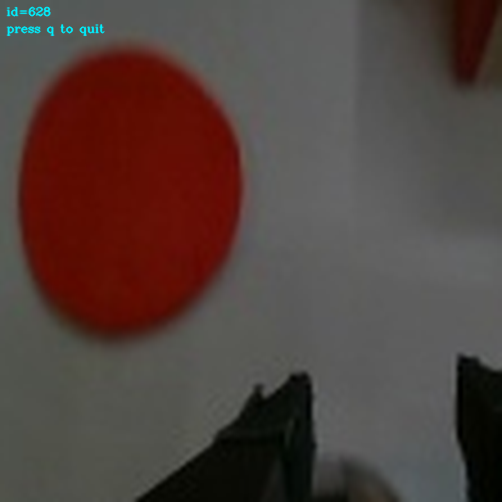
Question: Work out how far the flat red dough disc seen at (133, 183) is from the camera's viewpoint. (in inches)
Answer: about 10.5 inches

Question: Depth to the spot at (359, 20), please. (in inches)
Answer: about 11.1 inches

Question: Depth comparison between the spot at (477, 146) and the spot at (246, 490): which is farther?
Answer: the spot at (477, 146)

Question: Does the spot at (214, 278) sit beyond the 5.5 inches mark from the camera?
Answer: yes

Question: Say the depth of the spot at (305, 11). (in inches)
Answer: about 11.2 inches

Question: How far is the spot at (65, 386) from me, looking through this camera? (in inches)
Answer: about 10.3 inches

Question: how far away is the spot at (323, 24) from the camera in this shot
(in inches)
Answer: about 11.1 inches

